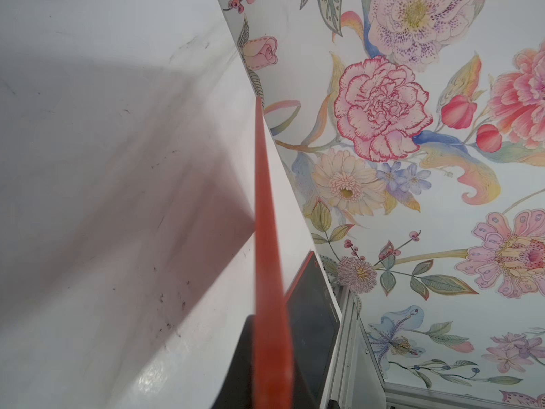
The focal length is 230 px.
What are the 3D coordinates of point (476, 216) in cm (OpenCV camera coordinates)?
(32.2, 1.8, 37.2)

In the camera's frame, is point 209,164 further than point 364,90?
No

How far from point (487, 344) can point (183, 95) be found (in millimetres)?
645

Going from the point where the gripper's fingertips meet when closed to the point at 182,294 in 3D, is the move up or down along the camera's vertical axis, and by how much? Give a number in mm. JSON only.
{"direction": "down", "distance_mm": 20}

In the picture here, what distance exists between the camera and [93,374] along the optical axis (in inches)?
5.13

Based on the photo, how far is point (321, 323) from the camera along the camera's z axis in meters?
0.370

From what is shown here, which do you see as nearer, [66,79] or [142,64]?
[66,79]

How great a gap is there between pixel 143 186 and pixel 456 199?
1.444 feet

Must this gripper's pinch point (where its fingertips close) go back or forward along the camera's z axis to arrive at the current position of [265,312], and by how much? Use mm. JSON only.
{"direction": "back", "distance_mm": 23}

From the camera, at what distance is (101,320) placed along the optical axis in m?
0.138

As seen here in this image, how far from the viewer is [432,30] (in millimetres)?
307

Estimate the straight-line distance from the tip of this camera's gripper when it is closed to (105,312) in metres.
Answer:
0.111

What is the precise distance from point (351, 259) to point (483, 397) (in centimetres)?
38.0

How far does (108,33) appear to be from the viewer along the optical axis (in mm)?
175

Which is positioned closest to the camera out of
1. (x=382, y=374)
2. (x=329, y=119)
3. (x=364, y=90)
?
(x=364, y=90)

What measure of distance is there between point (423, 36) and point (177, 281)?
1.353 ft

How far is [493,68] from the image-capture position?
299mm

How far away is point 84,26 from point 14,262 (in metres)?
0.158

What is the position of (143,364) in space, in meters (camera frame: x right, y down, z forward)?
(-0.086, 0.100, 0.153)

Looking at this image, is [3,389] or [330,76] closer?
[3,389]

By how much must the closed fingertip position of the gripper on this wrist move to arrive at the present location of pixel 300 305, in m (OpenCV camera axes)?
(0.042, 0.084, 0.231)

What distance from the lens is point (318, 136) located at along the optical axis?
0.421 metres

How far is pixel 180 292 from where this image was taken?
18.5cm

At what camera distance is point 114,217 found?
0.508 ft

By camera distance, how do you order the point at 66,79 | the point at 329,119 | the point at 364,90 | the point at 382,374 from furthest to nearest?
the point at 382,374 > the point at 329,119 > the point at 364,90 > the point at 66,79

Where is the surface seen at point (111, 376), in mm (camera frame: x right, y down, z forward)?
(-97, 97, 137)

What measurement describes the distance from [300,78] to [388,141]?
17.8cm
